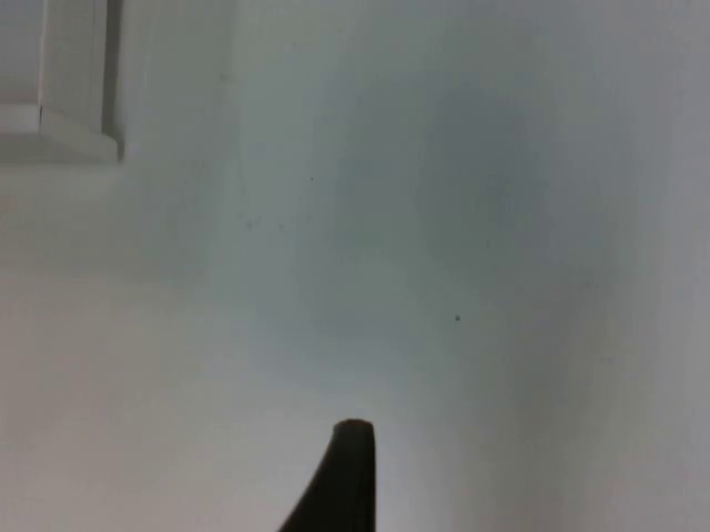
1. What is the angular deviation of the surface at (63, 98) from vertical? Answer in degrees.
2 degrees
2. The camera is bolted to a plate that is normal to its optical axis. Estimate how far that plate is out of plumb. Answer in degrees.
82 degrees
